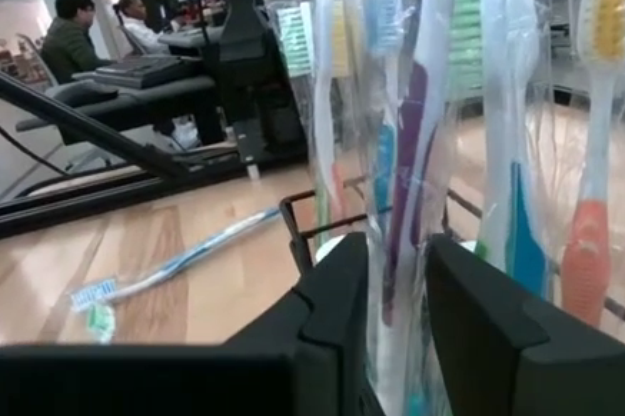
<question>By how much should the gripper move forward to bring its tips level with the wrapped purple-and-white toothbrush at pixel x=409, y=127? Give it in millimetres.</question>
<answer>5 millimetres</answer>
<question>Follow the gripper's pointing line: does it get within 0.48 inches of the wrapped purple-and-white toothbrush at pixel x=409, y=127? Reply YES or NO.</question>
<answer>NO</answer>
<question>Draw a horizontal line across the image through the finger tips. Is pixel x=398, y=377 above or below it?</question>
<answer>below</answer>
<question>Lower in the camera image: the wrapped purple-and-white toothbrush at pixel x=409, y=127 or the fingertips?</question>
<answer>the fingertips</answer>
